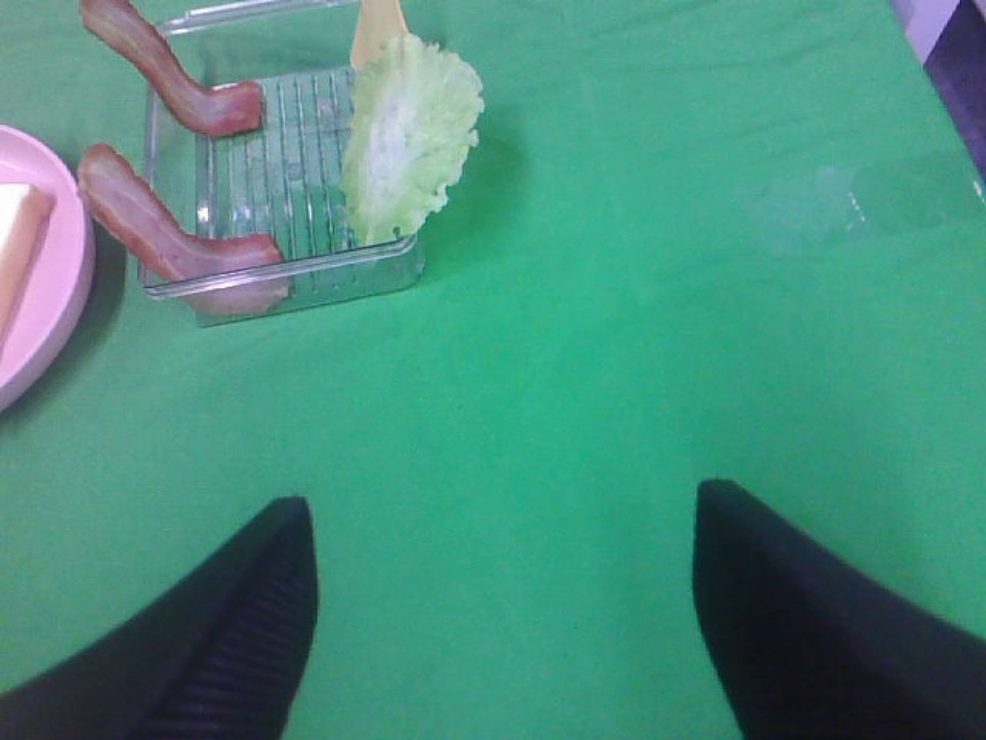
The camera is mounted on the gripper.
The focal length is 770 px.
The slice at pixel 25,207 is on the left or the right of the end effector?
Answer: left
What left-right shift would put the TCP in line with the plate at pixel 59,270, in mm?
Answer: 225 mm to the left
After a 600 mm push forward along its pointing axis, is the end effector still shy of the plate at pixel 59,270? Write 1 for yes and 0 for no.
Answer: 0
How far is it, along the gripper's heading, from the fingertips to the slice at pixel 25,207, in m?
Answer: 0.321 m
